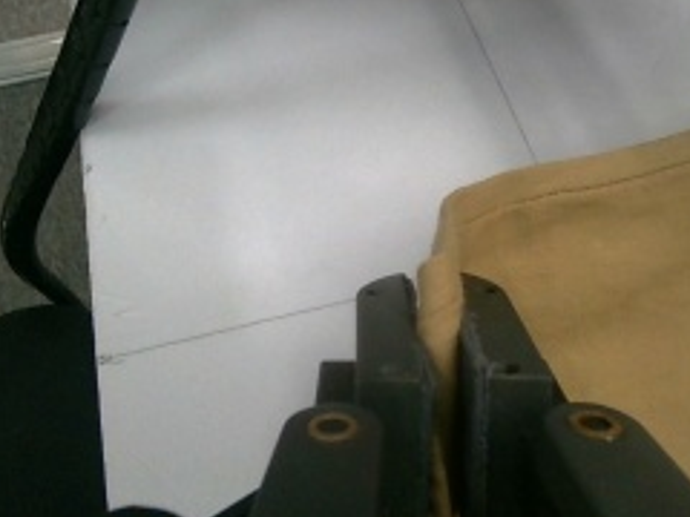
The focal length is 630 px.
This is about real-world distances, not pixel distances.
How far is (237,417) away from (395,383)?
0.188ft

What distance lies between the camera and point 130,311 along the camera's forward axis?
137 mm

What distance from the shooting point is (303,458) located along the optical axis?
0.218ft

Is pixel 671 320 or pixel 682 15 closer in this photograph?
pixel 671 320

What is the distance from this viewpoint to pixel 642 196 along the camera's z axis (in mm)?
135

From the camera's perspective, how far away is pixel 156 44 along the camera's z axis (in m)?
0.174

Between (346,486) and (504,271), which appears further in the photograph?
(504,271)

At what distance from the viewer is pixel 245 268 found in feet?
0.464

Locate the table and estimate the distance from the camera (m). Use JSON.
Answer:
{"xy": [334, 119], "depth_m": 0.160}

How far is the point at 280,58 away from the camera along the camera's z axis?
0.559 ft

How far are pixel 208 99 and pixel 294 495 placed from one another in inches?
4.96

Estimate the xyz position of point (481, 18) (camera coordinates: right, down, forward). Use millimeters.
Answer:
(38, -66, 175)

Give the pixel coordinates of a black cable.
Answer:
(67, 104)

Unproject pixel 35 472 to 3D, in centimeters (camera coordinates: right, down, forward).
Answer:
(-9.9, 6.9, 20.1)

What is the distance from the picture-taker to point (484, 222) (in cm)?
12.9

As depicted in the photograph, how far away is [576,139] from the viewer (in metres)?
0.155

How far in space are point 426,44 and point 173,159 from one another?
0.074m

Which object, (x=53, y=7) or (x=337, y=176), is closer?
(x=337, y=176)

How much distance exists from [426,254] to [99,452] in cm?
13.9
